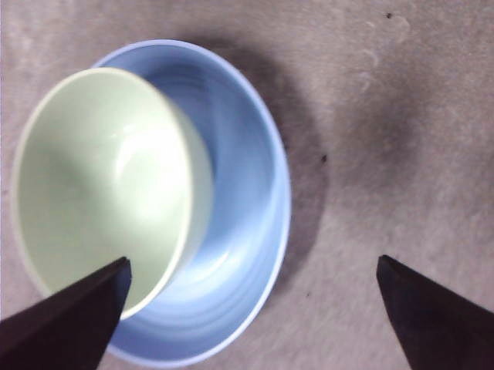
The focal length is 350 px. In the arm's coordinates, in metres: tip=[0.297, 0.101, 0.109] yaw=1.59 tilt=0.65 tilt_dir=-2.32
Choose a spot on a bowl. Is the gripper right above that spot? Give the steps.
Bowl: at (101, 177)
Spot straight below the gripper: (326, 245)
Offset right in the image ≈ -0.161 m
Offset up in the image ≈ 0.041 m
Image right, in the arm's axes = (cos(yaw), sin(yaw)) = (cos(1.59), sin(1.59)) = (-0.019, 1.000)
Image up, in the arm's axes = (-sin(yaw), cos(yaw)) = (-1.000, -0.019)
Move = offset right * image right + offset up * image up = -0.161 * (-0.019, 1.000) + 0.041 * (-1.000, -0.019) = (-0.038, -0.162) m
Target = tip + move = (0.297, 0.101) + (-0.038, -0.162) = (0.259, -0.061) m
Length of the move = sqrt((-0.038)^2 + (-0.162)^2) = 0.166 m
Lined up (within 0.02 m)? 0.166 >= 0.02, so no
